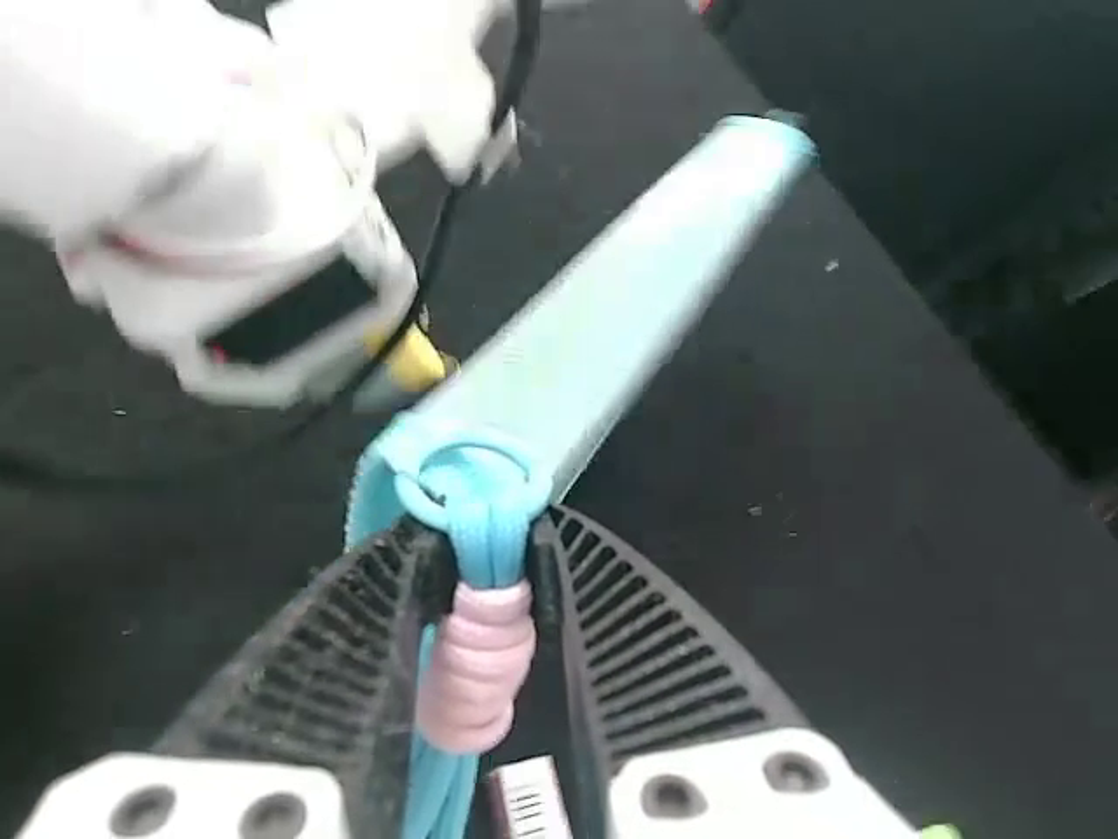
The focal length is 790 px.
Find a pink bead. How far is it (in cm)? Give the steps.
Location: (476, 647)
Edges: (433, 648), (525, 678)
Apparent span = √((525 − 433)² + (678 − 648)²) = 97 px
True span ≈ 1.6 cm
Depth = focal length × true span ÷ apparent span = 790 × 1.6 ÷ 97 = 13.0 cm
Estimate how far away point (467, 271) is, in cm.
34.8
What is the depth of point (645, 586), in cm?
10.6
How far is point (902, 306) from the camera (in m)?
0.452
